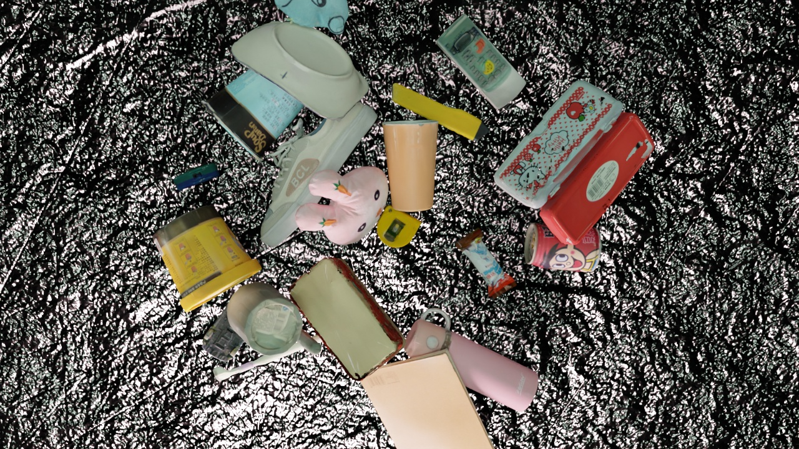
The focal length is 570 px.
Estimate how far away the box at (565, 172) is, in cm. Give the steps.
Opposite edges: (617, 100), (526, 206)
True size across the line of sight ~ 19.2 cm
Size in pixels = sqrt((617 - 526)**2 + (206 - 100)**2) = 140 px
Depth = focal length * true size / size in pixels = 570 * 19.2 / 140 = 78.2 cm
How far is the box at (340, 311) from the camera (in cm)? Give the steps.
Opposite edges: (310, 269), (384, 364)
True size across the line of sight ~ 17.0 cm
Size in pixels = sqrt((384 - 310)**2 + (364 - 269)**2) = 120 px
Depth = focal length * true size / size in pixels = 570 * 17.0 / 120 = 80.8 cm
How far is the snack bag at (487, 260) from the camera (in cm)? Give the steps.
Opposite edges: (467, 235), (505, 292)
True size across the line of sight ~ 10.2 cm
Size in pixels = sqrt((505 - 467)**2 + (292 - 235)**2) = 69 px
Depth = focal length * true size / size in pixels = 570 * 10.2 / 69 = 84.3 cm
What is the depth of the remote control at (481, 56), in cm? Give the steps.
Opposite edges: (449, 26), (514, 98)
True size across the line of sight ~ 13.7 cm
Size in pixels = sqrt((514 - 449)**2 + (98 - 26)**2) = 97 px
Depth = focal length * true size / size in pixels = 570 * 13.7 / 97 = 80.5 cm
